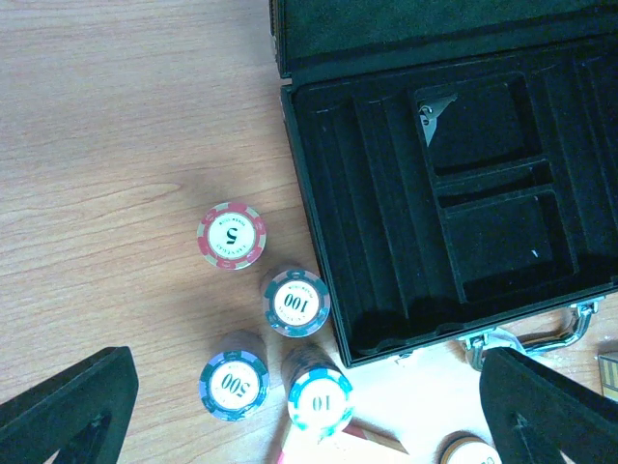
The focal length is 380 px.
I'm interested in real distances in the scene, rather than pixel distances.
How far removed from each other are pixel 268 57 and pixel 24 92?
0.606 ft

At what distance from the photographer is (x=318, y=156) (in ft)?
0.952

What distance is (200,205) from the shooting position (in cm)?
28.8

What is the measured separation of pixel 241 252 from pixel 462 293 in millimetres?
166

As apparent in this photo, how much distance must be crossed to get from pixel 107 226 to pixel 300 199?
14.6cm

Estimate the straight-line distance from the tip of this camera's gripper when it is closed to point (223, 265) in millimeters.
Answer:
135

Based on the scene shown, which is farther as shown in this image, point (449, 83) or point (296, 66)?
point (449, 83)

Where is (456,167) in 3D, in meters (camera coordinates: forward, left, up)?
(0.306, -0.123, 0.054)

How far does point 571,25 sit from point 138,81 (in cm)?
33.9

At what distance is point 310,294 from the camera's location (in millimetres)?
225

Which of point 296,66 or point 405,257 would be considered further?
point 405,257

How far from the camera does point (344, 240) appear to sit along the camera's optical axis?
0.287 meters

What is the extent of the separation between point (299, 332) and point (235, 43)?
0.228m

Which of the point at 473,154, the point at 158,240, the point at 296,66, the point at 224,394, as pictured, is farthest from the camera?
the point at 473,154

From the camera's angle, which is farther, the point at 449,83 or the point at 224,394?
the point at 449,83

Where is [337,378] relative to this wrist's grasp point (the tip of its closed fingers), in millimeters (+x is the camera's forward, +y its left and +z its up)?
(127, -18, -51)

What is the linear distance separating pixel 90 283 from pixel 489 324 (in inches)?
11.45

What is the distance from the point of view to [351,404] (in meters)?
0.222

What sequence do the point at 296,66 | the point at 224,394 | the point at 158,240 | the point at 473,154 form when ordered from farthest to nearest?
the point at 473,154
the point at 158,240
the point at 296,66
the point at 224,394

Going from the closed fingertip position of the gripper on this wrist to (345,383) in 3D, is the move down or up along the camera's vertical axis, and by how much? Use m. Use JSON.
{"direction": "down", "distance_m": 0.054}

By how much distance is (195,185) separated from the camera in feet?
0.946

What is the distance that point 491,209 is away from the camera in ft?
1.006

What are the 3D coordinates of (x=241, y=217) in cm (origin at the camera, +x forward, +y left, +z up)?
(22.4, 3.7, 0.9)

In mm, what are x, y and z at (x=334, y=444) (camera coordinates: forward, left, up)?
(267, -21, -149)

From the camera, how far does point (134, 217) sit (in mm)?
281

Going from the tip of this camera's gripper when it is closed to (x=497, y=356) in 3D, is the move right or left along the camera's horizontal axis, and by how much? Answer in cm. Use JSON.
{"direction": "right", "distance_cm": 4.4}

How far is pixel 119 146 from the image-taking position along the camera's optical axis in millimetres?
283
